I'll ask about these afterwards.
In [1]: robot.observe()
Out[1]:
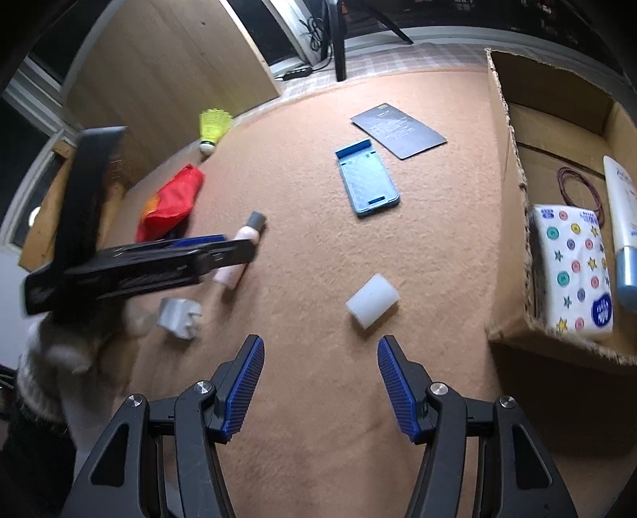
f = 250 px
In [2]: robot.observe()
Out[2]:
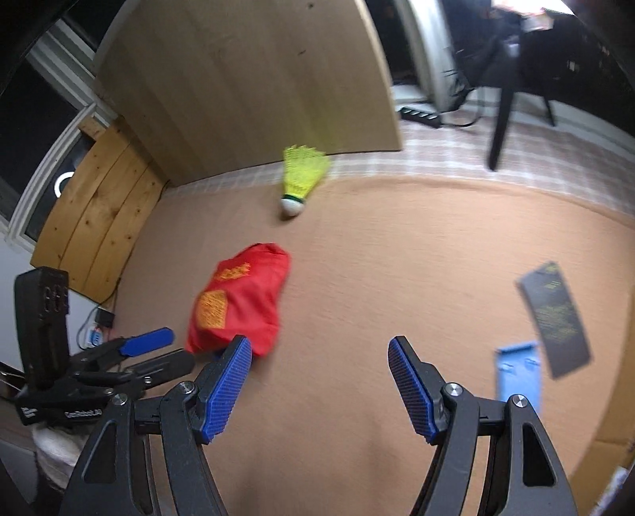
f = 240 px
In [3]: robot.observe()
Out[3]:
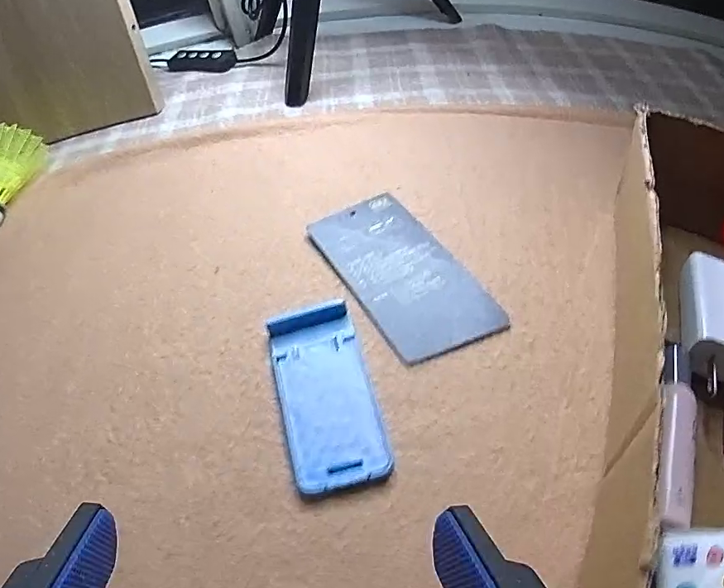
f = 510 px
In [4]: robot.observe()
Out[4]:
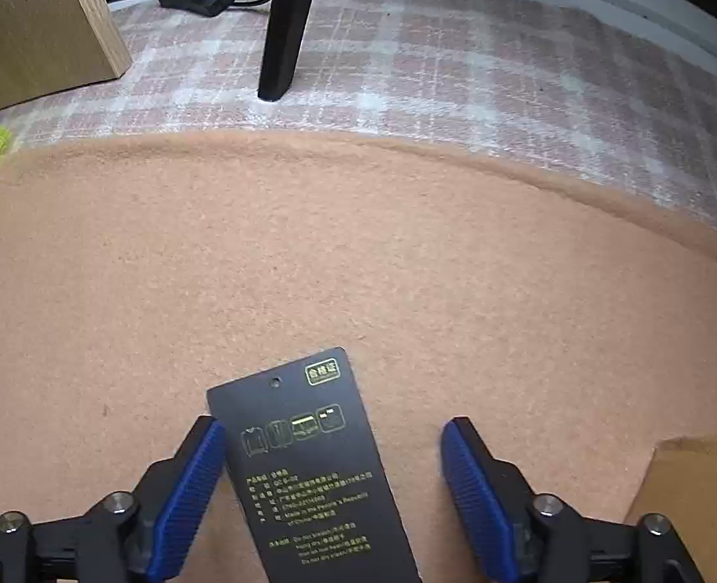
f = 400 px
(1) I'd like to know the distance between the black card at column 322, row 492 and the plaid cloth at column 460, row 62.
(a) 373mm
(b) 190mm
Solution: b
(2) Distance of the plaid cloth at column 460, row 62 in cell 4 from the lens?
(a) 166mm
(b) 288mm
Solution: a
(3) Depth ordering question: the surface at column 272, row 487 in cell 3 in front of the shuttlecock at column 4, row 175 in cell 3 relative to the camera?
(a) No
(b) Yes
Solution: b
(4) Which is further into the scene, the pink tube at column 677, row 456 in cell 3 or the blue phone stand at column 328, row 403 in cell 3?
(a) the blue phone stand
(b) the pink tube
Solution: a
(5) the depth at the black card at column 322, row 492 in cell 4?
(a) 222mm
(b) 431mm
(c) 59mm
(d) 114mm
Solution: d
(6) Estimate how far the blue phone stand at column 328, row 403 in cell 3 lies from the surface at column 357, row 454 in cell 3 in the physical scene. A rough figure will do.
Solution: 24mm
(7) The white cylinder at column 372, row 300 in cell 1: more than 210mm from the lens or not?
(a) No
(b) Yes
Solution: a
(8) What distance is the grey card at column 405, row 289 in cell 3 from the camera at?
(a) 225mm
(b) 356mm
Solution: a
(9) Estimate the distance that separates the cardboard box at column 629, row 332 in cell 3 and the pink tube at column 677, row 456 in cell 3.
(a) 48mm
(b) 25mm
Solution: a
